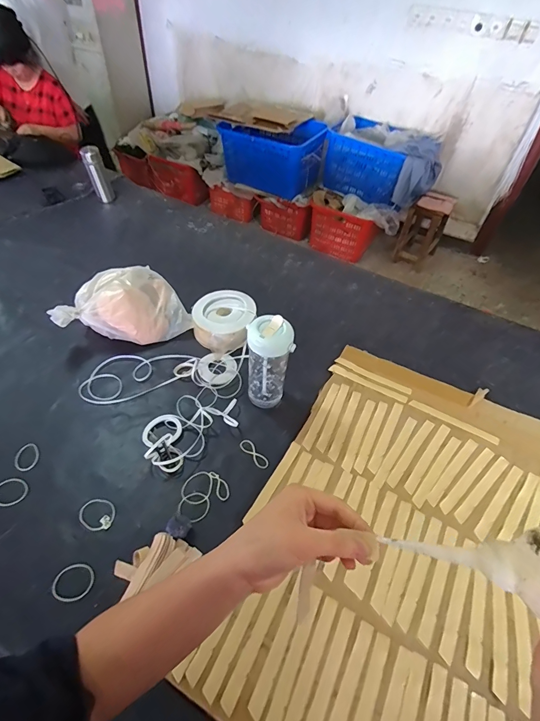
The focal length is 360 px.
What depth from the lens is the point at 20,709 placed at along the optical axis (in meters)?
0.27

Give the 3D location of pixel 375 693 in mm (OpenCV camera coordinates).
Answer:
(142, 448, 484)

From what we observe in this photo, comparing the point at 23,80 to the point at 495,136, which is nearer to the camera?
the point at 23,80

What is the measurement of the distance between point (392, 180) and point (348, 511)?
89.66 inches

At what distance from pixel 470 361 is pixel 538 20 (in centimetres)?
206.1

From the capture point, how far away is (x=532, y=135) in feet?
6.50

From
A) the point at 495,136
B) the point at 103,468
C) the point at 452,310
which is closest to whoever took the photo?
the point at 103,468

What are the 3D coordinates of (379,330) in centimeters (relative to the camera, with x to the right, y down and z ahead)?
(29.6, -8.0, 97.4)

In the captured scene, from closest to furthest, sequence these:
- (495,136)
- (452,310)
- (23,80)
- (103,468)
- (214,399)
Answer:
1. (103,468)
2. (214,399)
3. (452,310)
4. (23,80)
5. (495,136)

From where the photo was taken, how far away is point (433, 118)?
2.20m

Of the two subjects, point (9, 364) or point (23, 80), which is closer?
point (9, 364)

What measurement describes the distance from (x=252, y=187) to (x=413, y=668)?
8.354ft

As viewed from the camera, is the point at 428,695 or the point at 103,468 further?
the point at 103,468

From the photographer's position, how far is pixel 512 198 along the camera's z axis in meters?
2.21

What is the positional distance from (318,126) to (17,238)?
186.0cm

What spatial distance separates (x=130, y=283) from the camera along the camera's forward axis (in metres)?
0.86

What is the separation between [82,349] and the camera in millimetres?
857

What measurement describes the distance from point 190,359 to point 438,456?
22.87 inches

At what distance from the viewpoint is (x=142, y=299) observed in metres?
0.86

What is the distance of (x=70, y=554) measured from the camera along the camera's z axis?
1.914ft

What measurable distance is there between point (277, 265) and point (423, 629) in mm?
946

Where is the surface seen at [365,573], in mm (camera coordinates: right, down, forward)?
(155, 344, 583)

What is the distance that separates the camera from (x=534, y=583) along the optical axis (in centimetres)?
21.2
